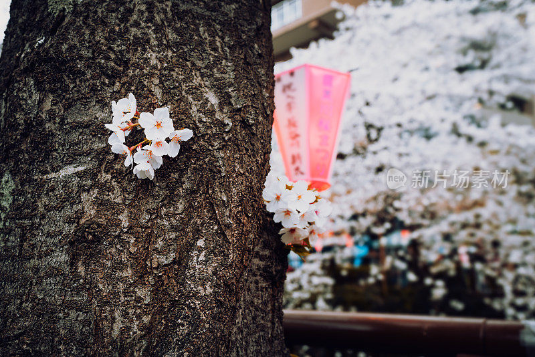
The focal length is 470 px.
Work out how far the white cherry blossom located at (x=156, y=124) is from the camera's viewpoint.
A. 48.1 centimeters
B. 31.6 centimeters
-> A
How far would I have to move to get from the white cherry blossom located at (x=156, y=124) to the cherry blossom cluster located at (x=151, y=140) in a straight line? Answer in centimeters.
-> 1.8 centimeters
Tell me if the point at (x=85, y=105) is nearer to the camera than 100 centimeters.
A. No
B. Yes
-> B
